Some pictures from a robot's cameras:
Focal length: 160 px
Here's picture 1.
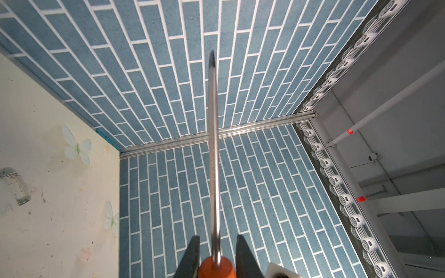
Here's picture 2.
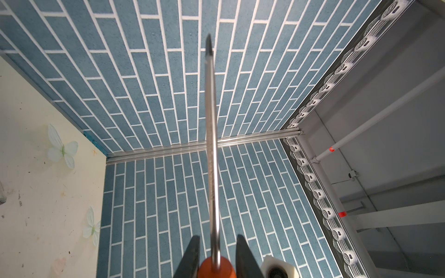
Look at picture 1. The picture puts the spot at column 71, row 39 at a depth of 12.6 inches.
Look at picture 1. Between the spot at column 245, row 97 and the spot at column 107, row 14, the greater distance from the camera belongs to the spot at column 245, row 97.
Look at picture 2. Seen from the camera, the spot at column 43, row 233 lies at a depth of 12.6 inches.
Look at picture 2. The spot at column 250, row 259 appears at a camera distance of 2.9 inches.
